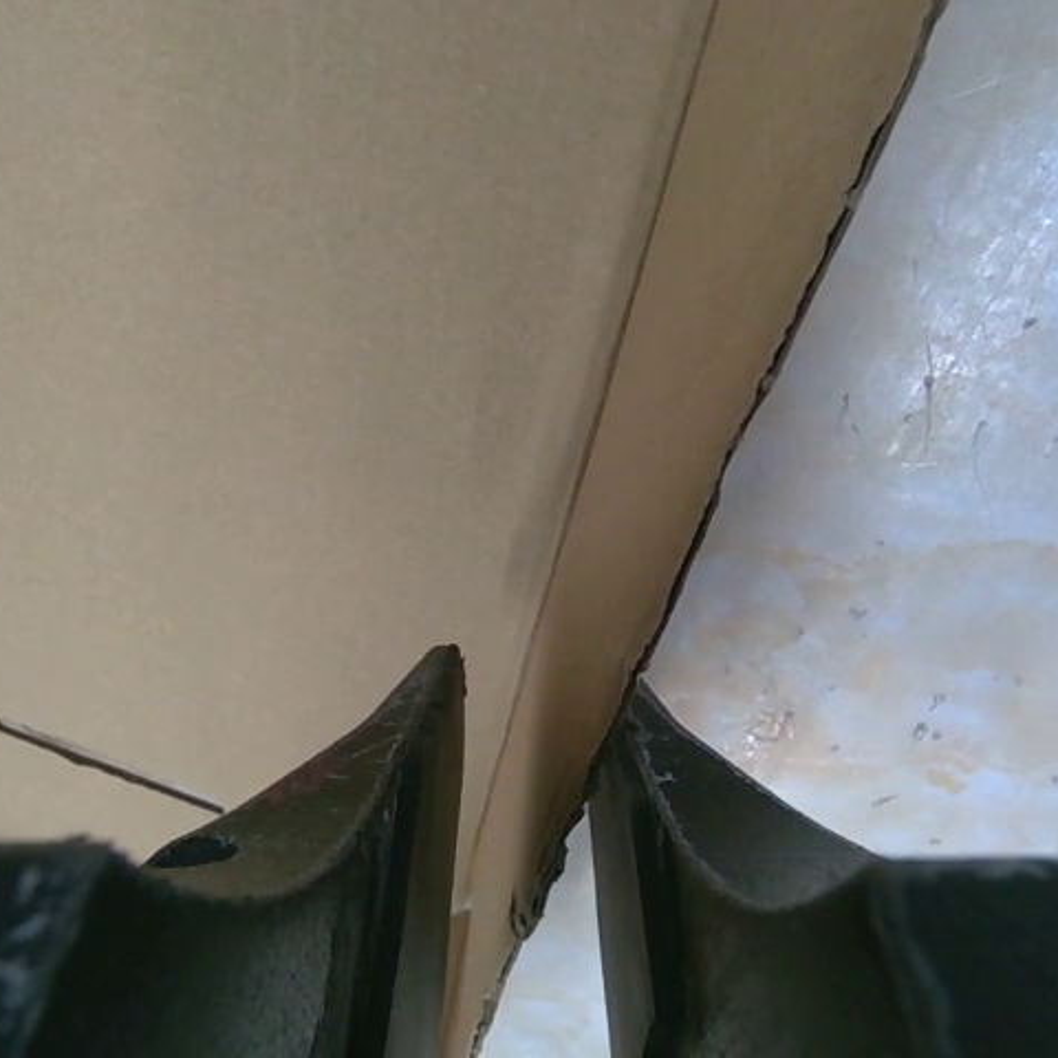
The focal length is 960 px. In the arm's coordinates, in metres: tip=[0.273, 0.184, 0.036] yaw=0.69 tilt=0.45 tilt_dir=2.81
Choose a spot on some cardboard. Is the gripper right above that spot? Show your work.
Cardboard: pixel (214, 329)
Going straight down, the gripper lands at: (558, 590)
Error right in the picture ≈ -0.059 m
Error up in the picture ≈ 0.043 m
Picture right, in the arm's axes = (cos(yaw), sin(yaw)) = (cos(0.69), sin(0.69)) = (0.771, 0.637)
Picture up, in the arm's axes = (-sin(yaw), cos(yaw)) = (-0.637, 0.771)
Move = error right × picture right + error up × picture up = -0.059 × (0.771, 0.637) + 0.043 × (-0.637, 0.771) = (-0.073, -0.004) m
New position = tip + move = (0.273, 0.184) + (-0.073, -0.004) = (0.200, 0.180) m
Length of the move = √((-0.073)² + (-0.004)²) = 0.073 m
Lined up (within 0.02 m)? 0.073 ≥ 0.02, so no
